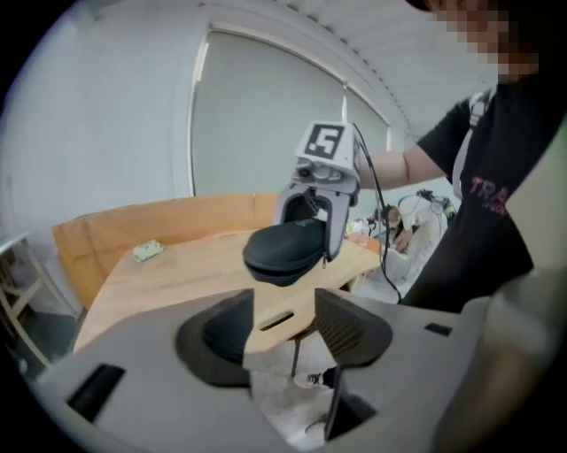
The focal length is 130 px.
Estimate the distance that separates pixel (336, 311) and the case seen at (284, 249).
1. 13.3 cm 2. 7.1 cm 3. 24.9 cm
2.
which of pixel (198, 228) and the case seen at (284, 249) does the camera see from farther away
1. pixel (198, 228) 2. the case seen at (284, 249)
1.
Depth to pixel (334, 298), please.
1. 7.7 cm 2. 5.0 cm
1.
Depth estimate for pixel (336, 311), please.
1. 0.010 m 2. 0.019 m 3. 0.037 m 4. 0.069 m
4.
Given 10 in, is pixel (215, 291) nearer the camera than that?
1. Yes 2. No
2.
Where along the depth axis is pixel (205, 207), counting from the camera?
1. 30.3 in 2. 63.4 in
1.
